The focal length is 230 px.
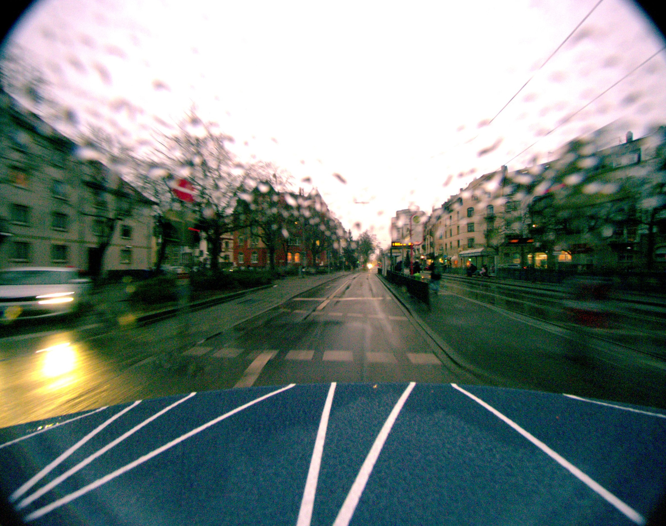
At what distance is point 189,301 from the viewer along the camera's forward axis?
994 cm

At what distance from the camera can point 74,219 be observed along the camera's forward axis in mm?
23208

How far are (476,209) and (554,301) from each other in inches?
2244

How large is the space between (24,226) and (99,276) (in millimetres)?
6054

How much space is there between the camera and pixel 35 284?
7940 millimetres

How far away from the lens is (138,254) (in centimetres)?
3022

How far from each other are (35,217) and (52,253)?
10.8ft

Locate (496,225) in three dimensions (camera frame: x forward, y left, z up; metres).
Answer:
(48.80, -33.92, 8.46)

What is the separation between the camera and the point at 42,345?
5.28 meters

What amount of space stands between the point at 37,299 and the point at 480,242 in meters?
60.1

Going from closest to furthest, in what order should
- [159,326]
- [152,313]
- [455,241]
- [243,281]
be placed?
1. [159,326]
2. [152,313]
3. [243,281]
4. [455,241]

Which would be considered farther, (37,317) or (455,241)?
(455,241)

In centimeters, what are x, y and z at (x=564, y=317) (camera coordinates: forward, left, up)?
(283, -279, -62)

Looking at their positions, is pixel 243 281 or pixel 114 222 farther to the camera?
pixel 114 222

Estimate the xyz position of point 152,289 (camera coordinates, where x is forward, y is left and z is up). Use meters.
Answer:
(11.61, 9.04, -1.17)

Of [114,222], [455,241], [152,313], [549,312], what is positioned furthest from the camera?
[455,241]

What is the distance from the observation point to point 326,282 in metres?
22.1

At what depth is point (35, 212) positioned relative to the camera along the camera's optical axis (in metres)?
20.0

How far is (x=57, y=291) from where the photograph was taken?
706cm

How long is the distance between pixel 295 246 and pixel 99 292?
1577 inches

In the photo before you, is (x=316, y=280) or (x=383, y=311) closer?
(x=383, y=311)

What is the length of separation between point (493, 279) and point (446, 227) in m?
47.3

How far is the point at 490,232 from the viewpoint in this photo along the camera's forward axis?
153 ft
